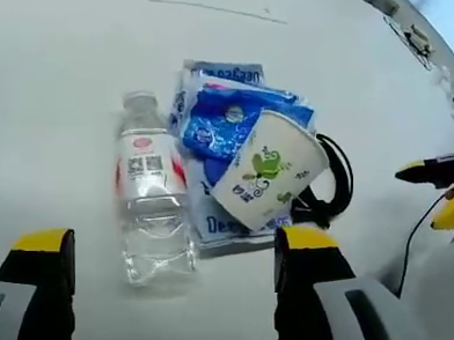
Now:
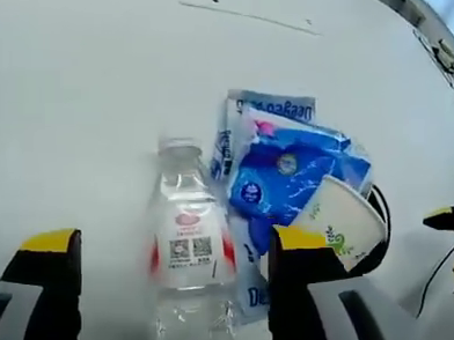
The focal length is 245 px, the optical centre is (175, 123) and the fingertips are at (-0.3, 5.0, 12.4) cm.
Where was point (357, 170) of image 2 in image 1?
[301, 117]
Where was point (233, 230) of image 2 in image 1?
[189, 167]
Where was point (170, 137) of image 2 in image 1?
[130, 92]
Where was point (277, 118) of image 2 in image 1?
[227, 81]
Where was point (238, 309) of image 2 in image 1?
[196, 233]
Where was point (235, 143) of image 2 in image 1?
[188, 99]
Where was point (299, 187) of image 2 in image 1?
[246, 132]
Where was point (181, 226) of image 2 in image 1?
[136, 148]
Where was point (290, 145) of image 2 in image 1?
[232, 94]
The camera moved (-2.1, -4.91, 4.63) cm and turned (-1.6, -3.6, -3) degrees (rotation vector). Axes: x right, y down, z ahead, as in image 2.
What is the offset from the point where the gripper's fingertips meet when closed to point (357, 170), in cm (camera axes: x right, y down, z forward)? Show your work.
Match in image 1: (301, 117)
Lens distortion: too large to triangulate
Estimated depth ≈ 17.9 cm
Right of the camera ≈ 17.0 cm
Down from the camera ≈ 4.4 cm
Offset = (right, down, depth) − fingertips = (17.0, 4.4, 17.9) − (-0.3, 5.0, 12.4) = (17.3, -0.6, 5.5) cm
Would the fingertips close on that exact spot? no
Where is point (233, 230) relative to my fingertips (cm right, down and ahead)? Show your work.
Match in image 1: (189, 167)
Lens distortion: too large to triangulate
Estimated depth ≈ 18.2 cm
Right of the camera ≈ 4.7 cm
Down from the camera ≈ 8.7 cm
Offset = (right, down, depth) − fingertips = (4.7, 8.7, 18.2) − (-0.3, 5.0, 12.4) = (5.0, 3.7, 5.8) cm
Would the fingertips close on that exact spot? no
